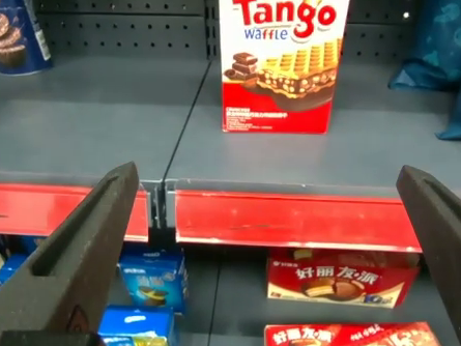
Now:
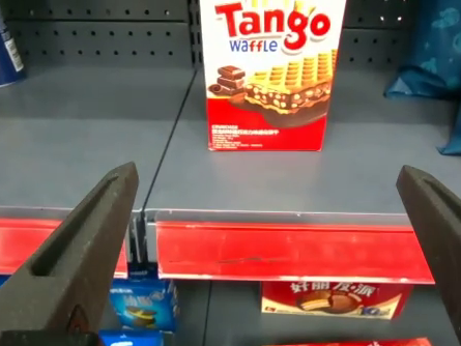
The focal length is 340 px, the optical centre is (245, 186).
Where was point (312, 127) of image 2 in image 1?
[318, 112]
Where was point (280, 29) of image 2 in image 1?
[290, 19]
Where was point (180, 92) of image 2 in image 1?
[196, 81]
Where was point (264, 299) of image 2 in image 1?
[270, 283]
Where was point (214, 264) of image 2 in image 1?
[227, 230]
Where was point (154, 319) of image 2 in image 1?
[165, 300]
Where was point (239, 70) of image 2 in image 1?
[252, 57]
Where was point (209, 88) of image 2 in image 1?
[225, 73]
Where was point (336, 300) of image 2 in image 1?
[339, 288]
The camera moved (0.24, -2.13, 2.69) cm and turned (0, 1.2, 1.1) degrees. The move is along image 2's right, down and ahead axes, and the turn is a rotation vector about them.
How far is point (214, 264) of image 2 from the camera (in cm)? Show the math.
In image 1: (227, 230)
Lens distortion: small
With the camera's turn undone = (227, 230) rotated by (0, -1.2, -1.1) degrees = (221, 230)
Shift in y = 230 - 264 = -34 px
Pixels from centre = 230 - 186 = 44 px
Depth = (focal length × move down - pixels from centre × move ahead) / shift = (340 × (-2.13) - 44 × 2.69) / (-34) = (-724.2 - 118.36) / (-34) = -842.56 / (-34) = 24.8 cm
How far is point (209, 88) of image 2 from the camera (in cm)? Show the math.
In image 1: (225, 73)
Lens distortion: small
With the camera's turn undone = (225, 73) rotated by (0, -1.2, -1.1) degrees = (216, 73)
Shift in y = 73 - 88 = -15 px
Pixels from centre = 73 - 186 = -113 px
Depth = (focal length × move down - pixels from centre × move ahead) / shift = (340 × (-2.13) - (-113) × 2.69) / (-15) = (-724.2 - (-303.97)) / (-15) = -420.23 / (-15) = 28.0 cm
